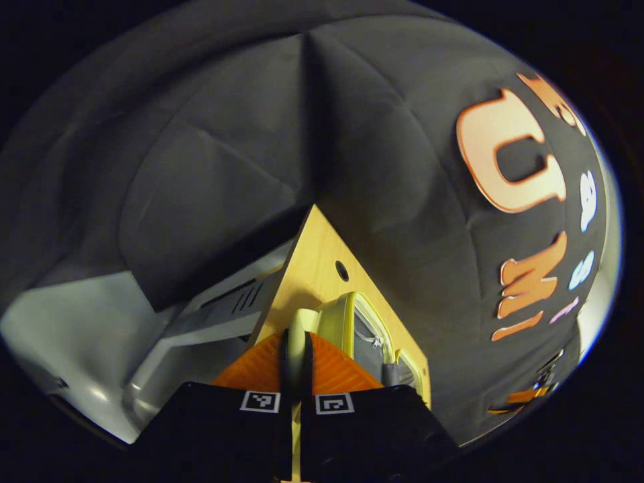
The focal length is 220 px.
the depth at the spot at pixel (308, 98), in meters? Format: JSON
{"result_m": 0.359}
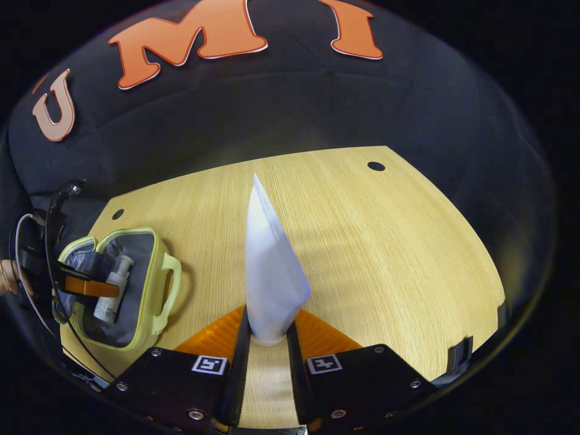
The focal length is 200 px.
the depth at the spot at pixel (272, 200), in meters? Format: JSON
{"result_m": 0.455}
